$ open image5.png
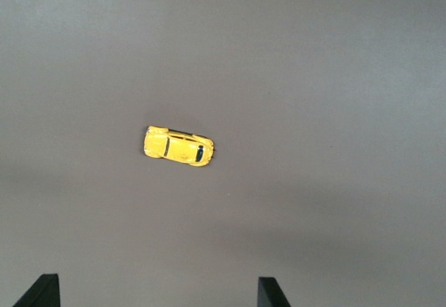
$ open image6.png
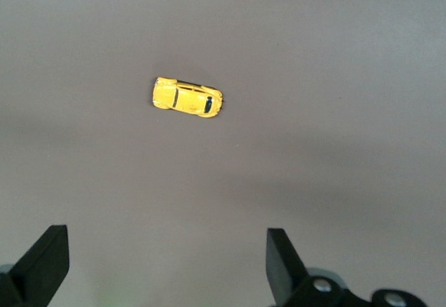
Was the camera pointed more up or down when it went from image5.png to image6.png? Down.
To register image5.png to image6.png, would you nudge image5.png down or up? Up.
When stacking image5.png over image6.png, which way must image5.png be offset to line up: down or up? Up.
